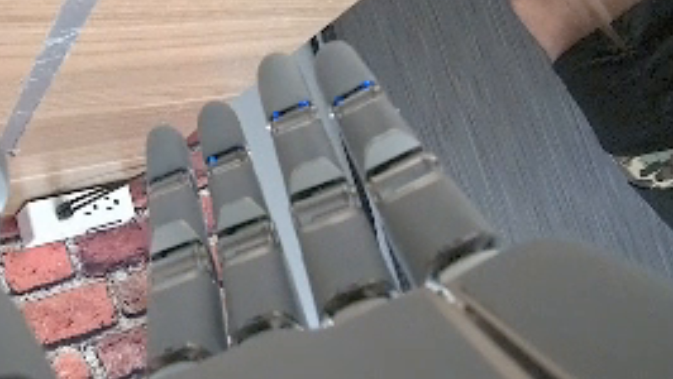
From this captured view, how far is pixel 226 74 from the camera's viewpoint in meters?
0.470

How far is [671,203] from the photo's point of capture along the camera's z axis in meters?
0.846

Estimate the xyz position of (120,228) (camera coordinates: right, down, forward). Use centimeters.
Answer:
(-30.5, 5.1, 74.6)

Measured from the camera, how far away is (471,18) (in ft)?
5.226

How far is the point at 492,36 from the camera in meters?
1.563

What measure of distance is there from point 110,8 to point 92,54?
0.054 m

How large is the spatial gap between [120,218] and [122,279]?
8.1cm

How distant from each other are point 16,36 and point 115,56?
78 mm

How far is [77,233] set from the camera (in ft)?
2.188

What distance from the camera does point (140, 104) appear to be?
45.3 cm

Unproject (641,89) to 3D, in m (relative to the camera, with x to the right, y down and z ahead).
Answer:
(0.365, -0.115, 0.841)

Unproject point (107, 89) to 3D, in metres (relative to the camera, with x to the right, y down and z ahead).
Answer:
(-0.170, -0.069, 0.391)

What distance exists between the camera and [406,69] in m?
1.770

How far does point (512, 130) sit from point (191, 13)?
1.350m

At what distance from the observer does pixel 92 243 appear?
0.712 metres

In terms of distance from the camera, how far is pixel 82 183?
0.635 meters
